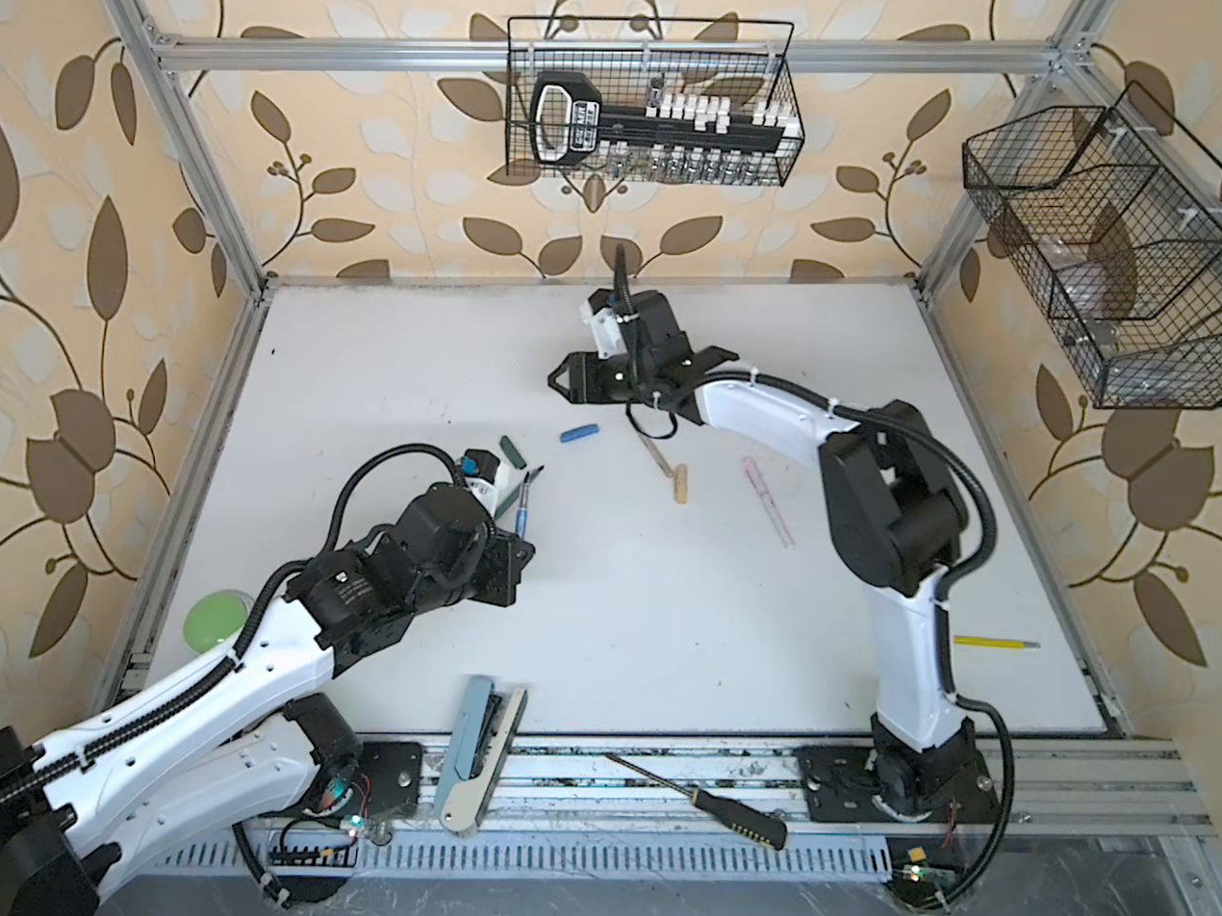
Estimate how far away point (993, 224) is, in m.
0.841
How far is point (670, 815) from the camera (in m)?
0.738
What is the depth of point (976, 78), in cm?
96.8
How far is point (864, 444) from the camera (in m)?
0.588
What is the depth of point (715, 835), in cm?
72.0
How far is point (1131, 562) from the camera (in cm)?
84.2
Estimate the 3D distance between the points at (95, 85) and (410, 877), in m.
0.952
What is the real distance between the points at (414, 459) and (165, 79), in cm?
64.6
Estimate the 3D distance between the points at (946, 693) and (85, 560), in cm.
91.8
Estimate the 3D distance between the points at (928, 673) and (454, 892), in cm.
49.8
